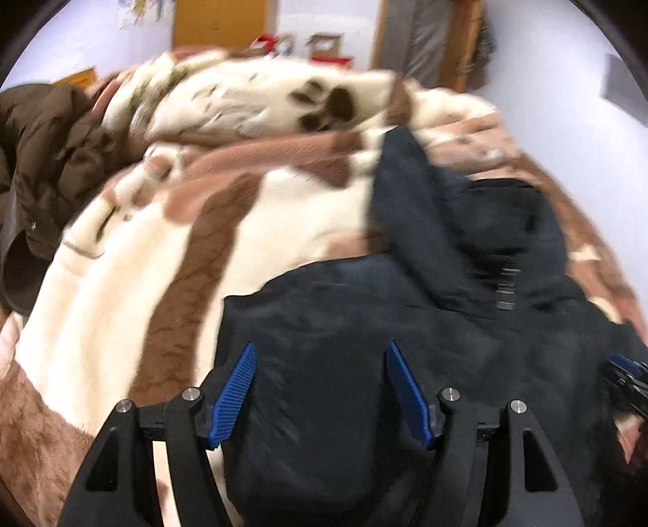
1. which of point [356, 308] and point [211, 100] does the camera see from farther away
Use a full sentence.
Seen from the camera, of point [356, 308] and point [211, 100] the further one is point [211, 100].
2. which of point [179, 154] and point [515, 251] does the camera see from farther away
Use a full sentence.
Seen from the camera, of point [179, 154] and point [515, 251] the further one is point [179, 154].
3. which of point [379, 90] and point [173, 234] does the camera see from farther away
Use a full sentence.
Seen from the camera, of point [379, 90] and point [173, 234] the further one is point [379, 90].
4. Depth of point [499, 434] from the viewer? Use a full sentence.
In this image, the depth of point [499, 434] is roughly 53 mm.
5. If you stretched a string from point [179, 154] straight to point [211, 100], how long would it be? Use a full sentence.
Going straight from point [179, 154] to point [211, 100] covers 119 mm.
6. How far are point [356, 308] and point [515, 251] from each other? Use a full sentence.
The segment joining point [356, 308] and point [515, 251] has a length of 202 mm.
